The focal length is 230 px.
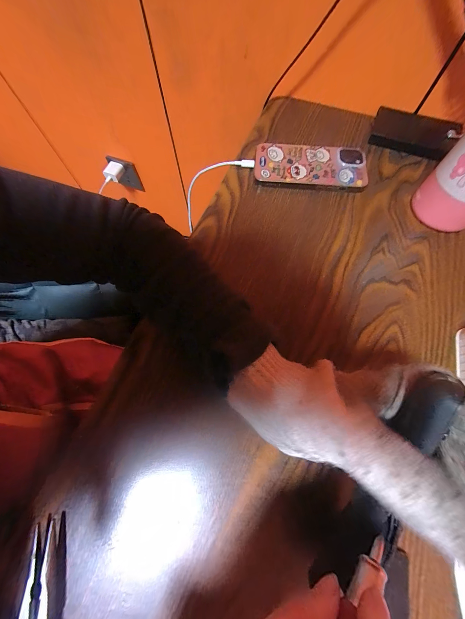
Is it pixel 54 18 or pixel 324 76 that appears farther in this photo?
pixel 324 76

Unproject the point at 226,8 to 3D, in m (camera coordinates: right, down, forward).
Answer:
(-0.006, -0.270, 0.210)

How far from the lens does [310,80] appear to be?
333 mm

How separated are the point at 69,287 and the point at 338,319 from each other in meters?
0.51

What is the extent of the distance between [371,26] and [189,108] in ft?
1.01

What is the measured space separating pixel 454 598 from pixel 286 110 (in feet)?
1.75

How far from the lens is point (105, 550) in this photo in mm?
181

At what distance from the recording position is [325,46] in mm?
283

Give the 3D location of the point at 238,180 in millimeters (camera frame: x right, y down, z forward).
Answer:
(8, -167, 302)

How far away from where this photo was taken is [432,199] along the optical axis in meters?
0.25

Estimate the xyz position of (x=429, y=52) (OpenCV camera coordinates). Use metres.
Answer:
(0.277, -0.361, 0.329)

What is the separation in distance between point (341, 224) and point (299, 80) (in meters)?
0.23

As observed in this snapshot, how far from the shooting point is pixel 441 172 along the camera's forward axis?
242mm

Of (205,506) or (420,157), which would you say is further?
(420,157)

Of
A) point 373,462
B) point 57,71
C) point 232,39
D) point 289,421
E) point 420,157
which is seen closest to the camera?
point 373,462

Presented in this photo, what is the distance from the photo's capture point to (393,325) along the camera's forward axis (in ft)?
0.78

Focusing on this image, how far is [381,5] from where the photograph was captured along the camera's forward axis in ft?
0.85

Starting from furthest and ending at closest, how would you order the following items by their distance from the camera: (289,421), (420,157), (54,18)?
1. (420,157)
2. (54,18)
3. (289,421)

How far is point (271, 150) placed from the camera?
0.30 metres

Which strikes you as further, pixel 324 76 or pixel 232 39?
pixel 324 76

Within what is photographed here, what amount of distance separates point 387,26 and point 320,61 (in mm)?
81

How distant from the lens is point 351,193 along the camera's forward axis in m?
0.29

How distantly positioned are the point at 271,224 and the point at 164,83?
1.042 ft
